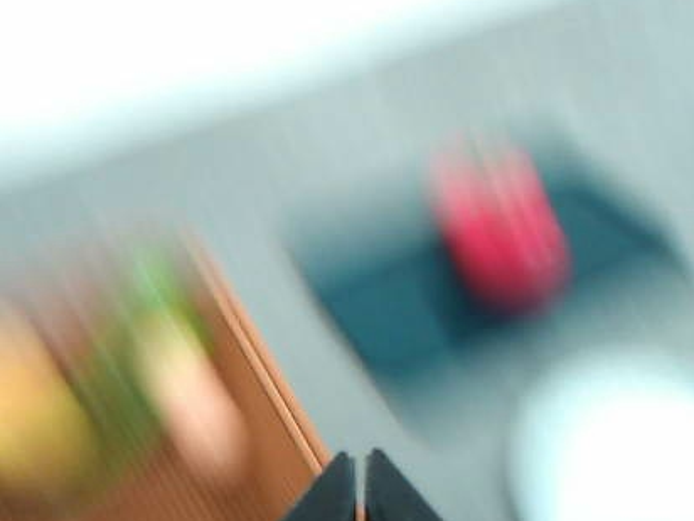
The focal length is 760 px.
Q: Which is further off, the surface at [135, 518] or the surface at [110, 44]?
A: surface at [110, 44]
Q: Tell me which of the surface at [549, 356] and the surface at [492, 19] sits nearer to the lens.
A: surface at [549, 356]
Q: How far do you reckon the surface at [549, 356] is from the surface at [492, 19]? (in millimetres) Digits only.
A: 480
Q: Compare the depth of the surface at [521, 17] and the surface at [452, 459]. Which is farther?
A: surface at [521, 17]
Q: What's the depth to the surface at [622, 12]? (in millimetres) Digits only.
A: 863
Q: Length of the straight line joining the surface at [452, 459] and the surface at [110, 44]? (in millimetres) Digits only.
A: 500
